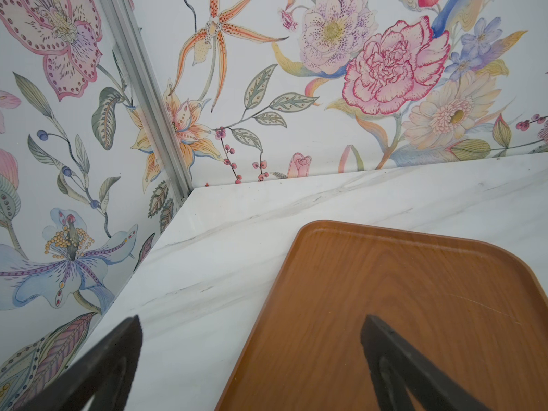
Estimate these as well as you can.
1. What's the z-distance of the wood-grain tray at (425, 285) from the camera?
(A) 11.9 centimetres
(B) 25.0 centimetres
(B)
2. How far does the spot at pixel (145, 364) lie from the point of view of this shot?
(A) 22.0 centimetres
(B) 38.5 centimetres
(A)
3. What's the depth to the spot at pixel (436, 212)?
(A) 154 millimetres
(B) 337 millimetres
(B)
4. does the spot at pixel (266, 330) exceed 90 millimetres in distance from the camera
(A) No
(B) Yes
(B)
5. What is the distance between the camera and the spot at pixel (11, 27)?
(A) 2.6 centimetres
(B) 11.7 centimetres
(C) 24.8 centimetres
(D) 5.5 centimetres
(C)
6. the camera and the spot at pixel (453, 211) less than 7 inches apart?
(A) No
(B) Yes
(A)
